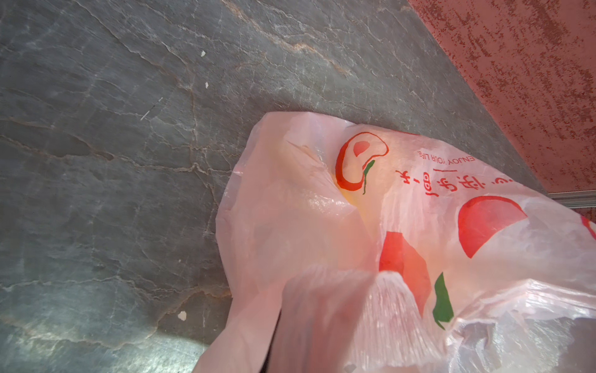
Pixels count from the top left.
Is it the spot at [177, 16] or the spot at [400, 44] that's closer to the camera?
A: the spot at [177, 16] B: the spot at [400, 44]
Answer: A
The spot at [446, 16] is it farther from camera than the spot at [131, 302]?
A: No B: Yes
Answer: B
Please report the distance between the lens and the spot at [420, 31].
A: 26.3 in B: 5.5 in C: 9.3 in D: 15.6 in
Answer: D
